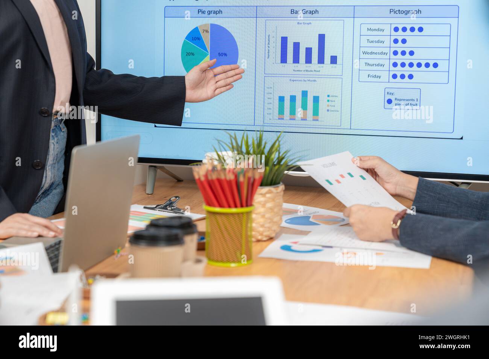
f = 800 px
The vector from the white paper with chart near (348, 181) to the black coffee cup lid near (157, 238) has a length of 0.61 m.
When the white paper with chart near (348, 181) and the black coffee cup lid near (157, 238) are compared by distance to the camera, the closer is the black coffee cup lid.
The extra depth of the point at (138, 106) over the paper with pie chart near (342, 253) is 0.51 m.
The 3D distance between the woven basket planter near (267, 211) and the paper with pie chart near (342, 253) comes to 0.16 m.
